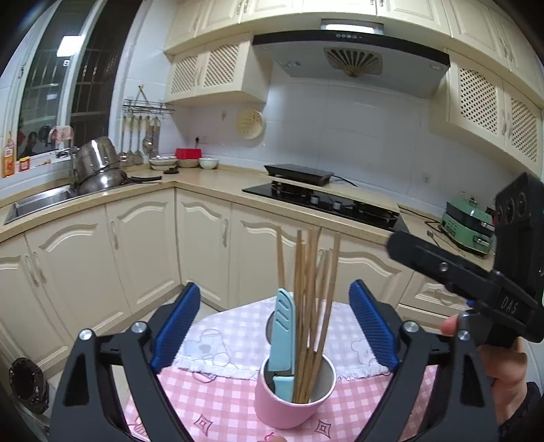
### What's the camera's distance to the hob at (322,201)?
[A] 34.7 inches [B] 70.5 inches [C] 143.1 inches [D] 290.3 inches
[A]

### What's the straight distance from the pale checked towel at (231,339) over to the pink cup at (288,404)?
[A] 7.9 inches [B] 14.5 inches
[A]

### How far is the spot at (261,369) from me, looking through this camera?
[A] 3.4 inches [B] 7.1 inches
[B]

